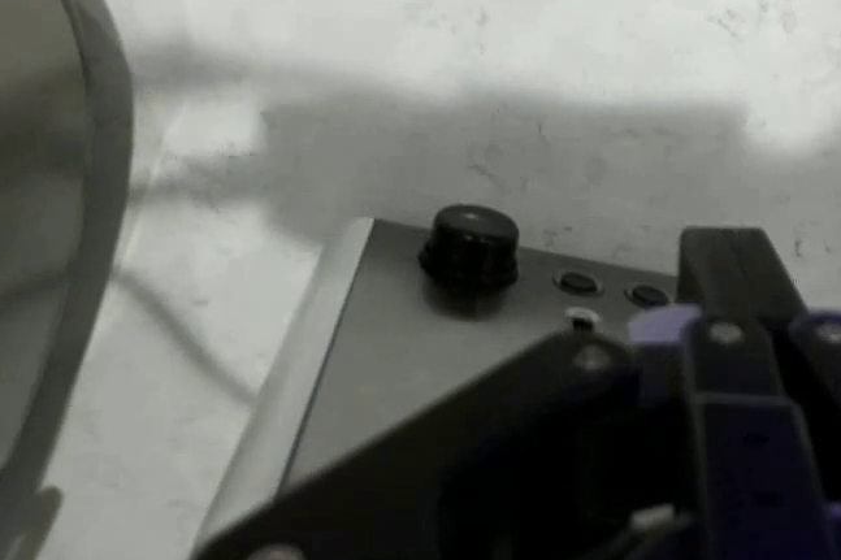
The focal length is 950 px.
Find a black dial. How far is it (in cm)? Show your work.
Pixel: (469, 248)
Opposite edges: (423, 249), (515, 249)
Span in pixels = 515 − 423 = 92 px
Actual span ≈ 2.7 cm
Distance from the camera = focal length × actual span ÷ span in pixels = 950 × 2.7 ÷ 92 = 27.9 cm
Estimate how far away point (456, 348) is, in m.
0.25
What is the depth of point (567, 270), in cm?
30.4
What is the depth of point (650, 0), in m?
0.30
